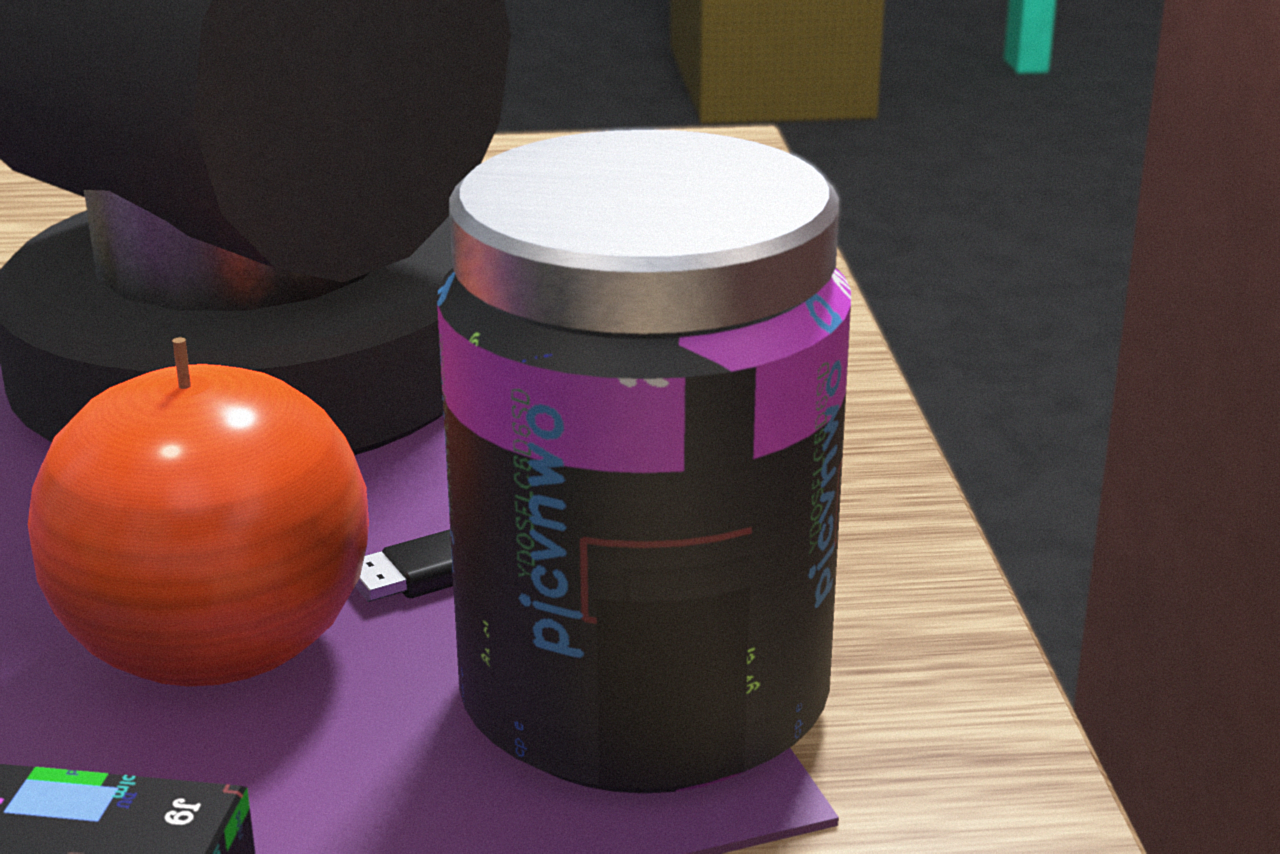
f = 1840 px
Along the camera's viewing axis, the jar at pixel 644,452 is 12.4 inches out.
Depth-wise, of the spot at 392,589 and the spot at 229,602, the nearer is the spot at 229,602.
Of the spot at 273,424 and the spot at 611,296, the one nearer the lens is the spot at 611,296.
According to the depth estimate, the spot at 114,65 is 16.9 inches from the camera.
